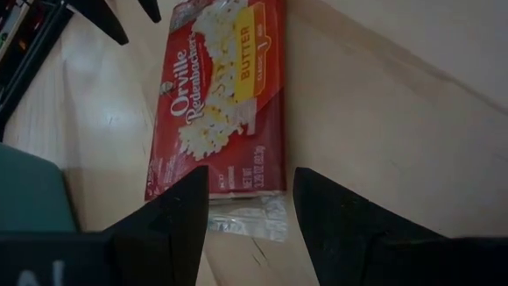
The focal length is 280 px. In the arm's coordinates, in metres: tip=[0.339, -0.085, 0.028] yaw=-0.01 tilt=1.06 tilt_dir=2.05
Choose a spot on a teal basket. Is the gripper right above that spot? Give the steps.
Teal basket: pixel (10, 182)
Where the gripper would land: (301, 201)
Offset right in the image ≈ -0.227 m
Offset up in the image ≈ 0.044 m
Image right, in the arm's axes = (cos(yaw), sin(yaw)) = (cos(-0.01), sin(-0.01)) = (1.000, -0.010)
Image up, in the arm's axes = (-sin(yaw), cos(yaw)) = (0.010, 1.000)
Move = offset right × image right + offset up × image up = -0.227 × (1.000, -0.010) + 0.044 × (0.010, 1.000) = (-0.227, 0.046) m
Target = tip + move = (0.339, -0.085) + (-0.227, 0.046) = (0.112, -0.039) m
Distance to move = √((-0.227)² + 0.046²) = 0.232 m
Lined up (within 0.02 m)? 0.232 ≥ 0.02, so no
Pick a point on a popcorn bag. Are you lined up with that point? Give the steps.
Popcorn bag: pixel (220, 109)
Where the gripper would land: (301, 201)
Offset right in the image ≈ -0.036 m
Offset up in the image ≈ 0.058 m
Image right, in the arm's axes = (cos(yaw), sin(yaw)) = (cos(-0.01), sin(-0.01)) = (1.000, -0.010)
Image up, in the arm's axes = (-sin(yaw), cos(yaw)) = (0.010, 1.000)
Move = offset right × image right + offset up × image up = -0.036 × (1.000, -0.010) + 0.058 × (0.010, 1.000) = (-0.035, 0.058) m
Target = tip + move = (0.339, -0.085) + (-0.035, 0.058) = (0.304, -0.027) m
Distance to move = √((-0.035)² + 0.058²) = 0.068 m
Lined up (within 0.02 m)? 0.068 ≥ 0.02, so no
